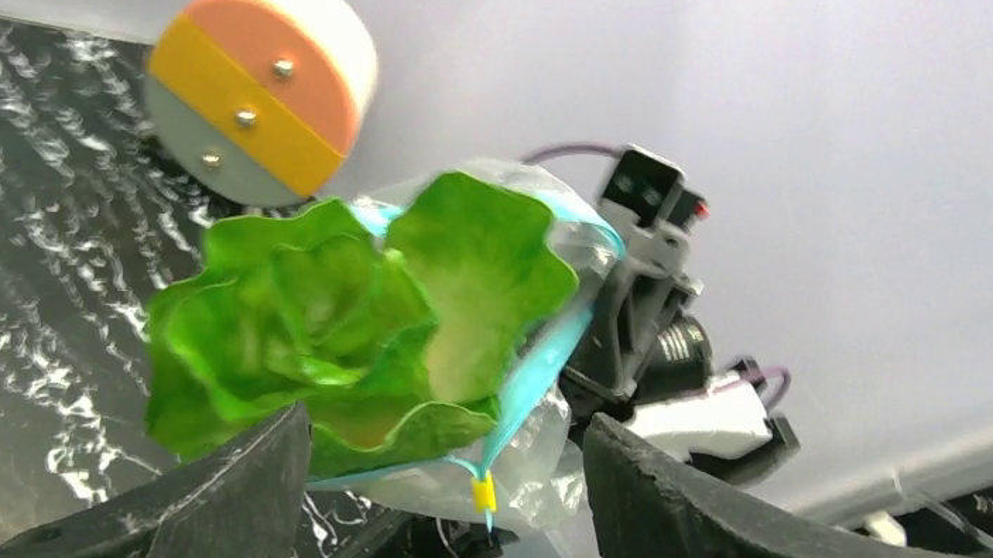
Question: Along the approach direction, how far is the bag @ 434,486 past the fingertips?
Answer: Roughly 29 mm.

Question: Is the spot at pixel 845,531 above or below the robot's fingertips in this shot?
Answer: Below.

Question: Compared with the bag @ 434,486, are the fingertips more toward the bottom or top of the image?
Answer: Top.

